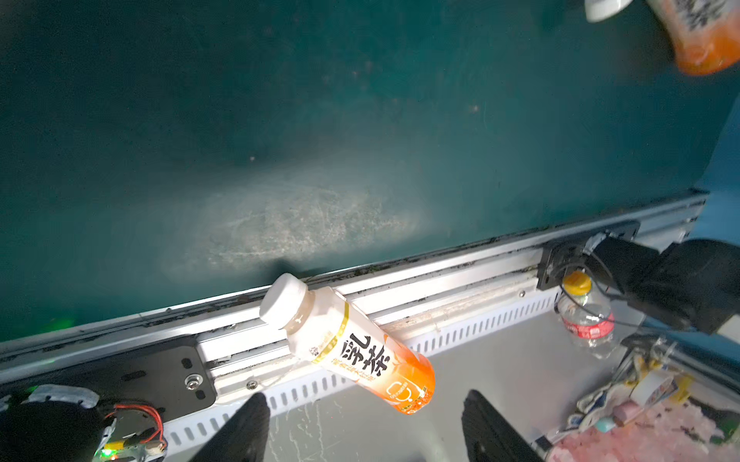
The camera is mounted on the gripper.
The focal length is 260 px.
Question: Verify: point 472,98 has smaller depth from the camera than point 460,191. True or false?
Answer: true

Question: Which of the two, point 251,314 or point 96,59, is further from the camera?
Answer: Point 251,314 is the farther one.

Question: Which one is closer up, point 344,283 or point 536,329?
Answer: Point 344,283 is closer to the camera.

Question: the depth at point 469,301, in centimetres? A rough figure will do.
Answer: Its depth is about 34 cm.

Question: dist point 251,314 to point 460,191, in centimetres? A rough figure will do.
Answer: They're about 23 cm apart.

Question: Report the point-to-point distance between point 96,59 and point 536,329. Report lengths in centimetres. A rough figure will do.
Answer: I'd say 57 cm.

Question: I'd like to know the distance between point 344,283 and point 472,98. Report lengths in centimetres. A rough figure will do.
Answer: Just about 20 cm.

